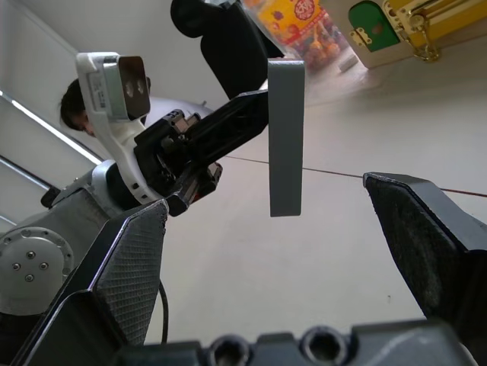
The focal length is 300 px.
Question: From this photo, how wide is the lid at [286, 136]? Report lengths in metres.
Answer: 0.015 m

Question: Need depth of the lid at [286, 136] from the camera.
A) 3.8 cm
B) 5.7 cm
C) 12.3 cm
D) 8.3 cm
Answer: C)

